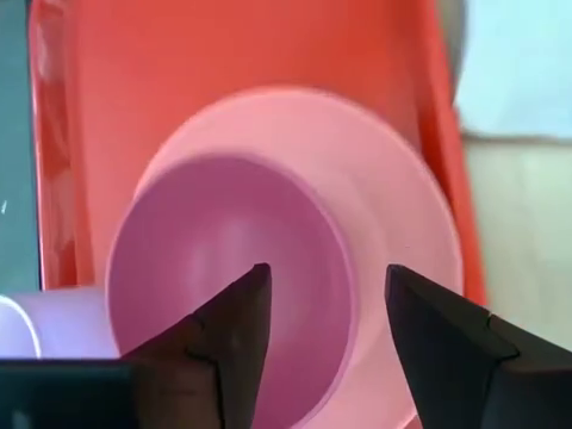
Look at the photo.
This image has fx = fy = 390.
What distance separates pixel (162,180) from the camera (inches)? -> 8.7in
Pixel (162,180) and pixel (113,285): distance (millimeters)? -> 66mm
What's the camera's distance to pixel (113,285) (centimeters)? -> 22.0cm
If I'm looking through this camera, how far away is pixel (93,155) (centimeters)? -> 36.8cm
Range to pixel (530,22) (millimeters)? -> 219mm
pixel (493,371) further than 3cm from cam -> Yes
